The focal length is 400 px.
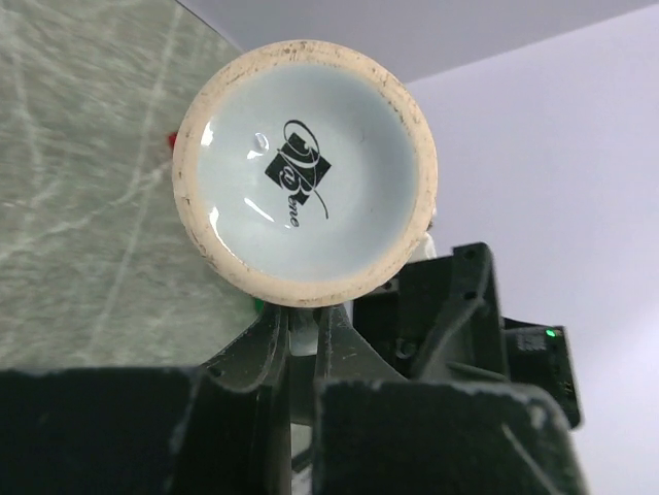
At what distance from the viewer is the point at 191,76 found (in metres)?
0.591

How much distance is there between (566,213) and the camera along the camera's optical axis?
0.671 meters

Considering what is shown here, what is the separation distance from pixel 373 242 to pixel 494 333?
0.140 m

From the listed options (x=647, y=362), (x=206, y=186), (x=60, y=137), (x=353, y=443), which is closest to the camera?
(x=353, y=443)

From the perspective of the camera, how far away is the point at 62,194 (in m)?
0.405

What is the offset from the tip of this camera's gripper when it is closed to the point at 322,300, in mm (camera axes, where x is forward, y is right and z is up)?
(-43, 5, 4)

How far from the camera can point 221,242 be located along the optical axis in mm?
103

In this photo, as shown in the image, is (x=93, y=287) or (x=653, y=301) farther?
(x=653, y=301)

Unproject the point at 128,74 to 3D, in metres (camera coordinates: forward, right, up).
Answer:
(0.493, -0.247, 0.217)

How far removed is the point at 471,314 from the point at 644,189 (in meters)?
0.592

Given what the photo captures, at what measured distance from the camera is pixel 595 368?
2.095ft

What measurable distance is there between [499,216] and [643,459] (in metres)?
0.430

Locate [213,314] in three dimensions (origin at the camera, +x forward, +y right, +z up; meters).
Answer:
(0.570, -0.162, -0.090)

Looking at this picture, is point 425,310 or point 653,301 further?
point 653,301

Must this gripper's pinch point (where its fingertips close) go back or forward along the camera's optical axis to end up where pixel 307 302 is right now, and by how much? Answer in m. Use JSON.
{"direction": "back", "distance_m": 0.043}

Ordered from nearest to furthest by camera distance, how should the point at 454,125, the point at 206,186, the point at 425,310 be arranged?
the point at 206,186 < the point at 425,310 < the point at 454,125

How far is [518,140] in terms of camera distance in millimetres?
712

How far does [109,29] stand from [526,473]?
23.51 inches

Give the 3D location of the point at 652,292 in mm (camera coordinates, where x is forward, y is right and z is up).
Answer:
(614, 499, -65)

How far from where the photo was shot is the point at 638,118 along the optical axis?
0.633 meters

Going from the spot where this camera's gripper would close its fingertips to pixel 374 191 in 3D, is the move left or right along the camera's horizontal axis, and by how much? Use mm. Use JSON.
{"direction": "right", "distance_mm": 18}

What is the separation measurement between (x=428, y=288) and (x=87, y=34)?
1.556ft

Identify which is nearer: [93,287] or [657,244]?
[93,287]

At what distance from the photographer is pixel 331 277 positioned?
0.107 m

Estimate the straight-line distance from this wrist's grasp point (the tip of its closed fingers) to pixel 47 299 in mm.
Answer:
349

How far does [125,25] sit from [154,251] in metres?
0.286

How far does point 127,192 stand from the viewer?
1.547 feet
